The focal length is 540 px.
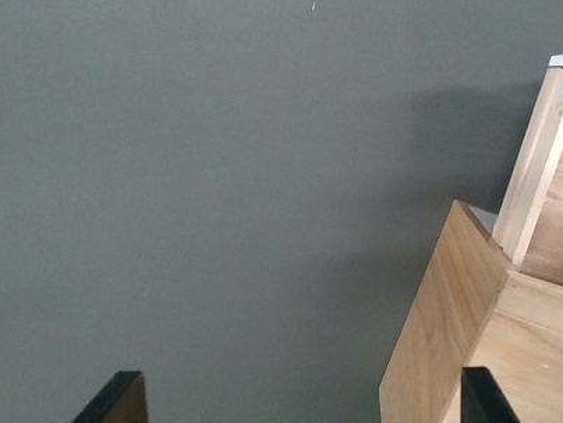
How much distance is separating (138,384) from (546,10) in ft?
1.759

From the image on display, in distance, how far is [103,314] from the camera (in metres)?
0.677

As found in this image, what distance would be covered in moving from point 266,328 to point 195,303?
0.089m

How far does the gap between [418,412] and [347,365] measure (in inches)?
6.96

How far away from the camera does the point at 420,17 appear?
533 millimetres

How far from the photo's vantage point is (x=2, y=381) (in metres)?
0.723

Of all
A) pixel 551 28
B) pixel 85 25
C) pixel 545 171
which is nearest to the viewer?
pixel 545 171

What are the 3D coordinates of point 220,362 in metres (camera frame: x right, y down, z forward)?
(-0.072, 0.184, 0.678)

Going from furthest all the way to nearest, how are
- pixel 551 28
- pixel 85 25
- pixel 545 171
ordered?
1. pixel 85 25
2. pixel 551 28
3. pixel 545 171

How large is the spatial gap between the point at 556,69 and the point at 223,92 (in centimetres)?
32.8

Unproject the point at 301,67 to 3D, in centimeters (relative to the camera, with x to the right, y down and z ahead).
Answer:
(2.2, -15.0, 56.2)

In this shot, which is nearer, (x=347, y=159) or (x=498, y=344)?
(x=498, y=344)

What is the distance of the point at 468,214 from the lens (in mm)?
536

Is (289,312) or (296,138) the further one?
(289,312)

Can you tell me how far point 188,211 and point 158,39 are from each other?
18.7 centimetres

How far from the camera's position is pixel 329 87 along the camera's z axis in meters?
0.564

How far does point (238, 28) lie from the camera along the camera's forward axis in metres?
0.559

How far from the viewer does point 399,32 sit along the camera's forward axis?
53.9 cm

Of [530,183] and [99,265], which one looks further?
[99,265]

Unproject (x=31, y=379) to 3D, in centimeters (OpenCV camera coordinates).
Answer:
(-31.1, 21.0, 71.6)

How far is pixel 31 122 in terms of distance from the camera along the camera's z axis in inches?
24.23

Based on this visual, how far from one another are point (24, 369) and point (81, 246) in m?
0.190

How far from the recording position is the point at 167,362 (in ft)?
2.251
